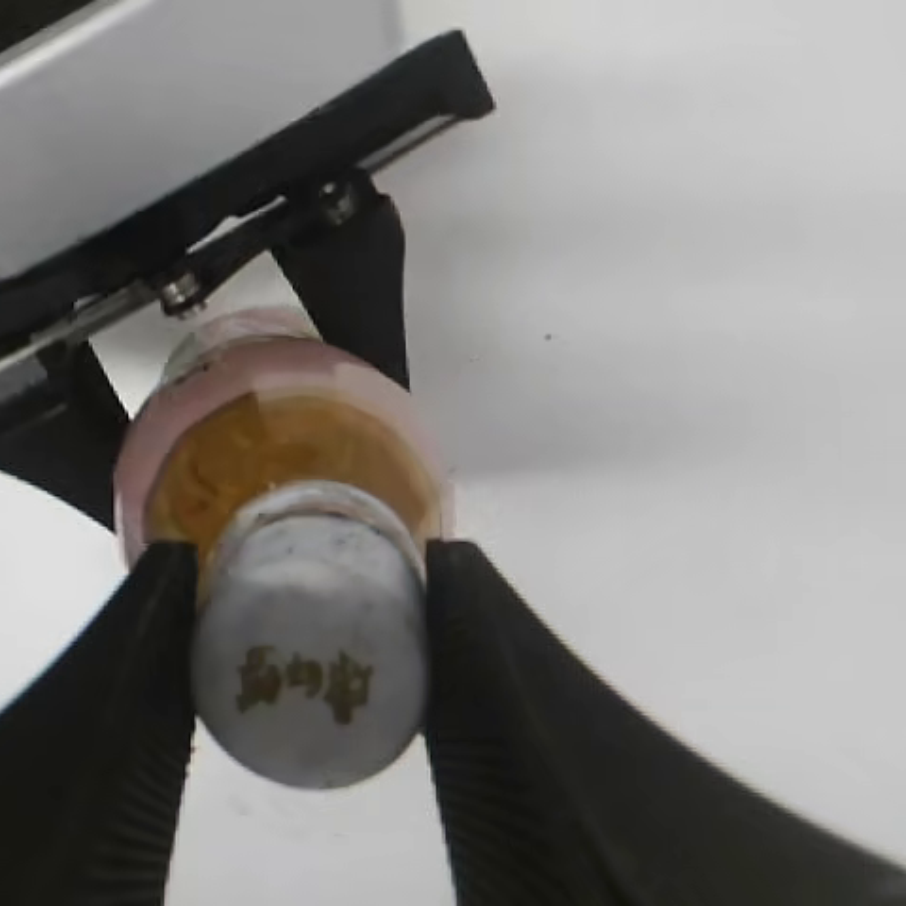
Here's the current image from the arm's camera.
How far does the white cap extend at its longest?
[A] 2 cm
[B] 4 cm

B

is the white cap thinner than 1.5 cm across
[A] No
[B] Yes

A

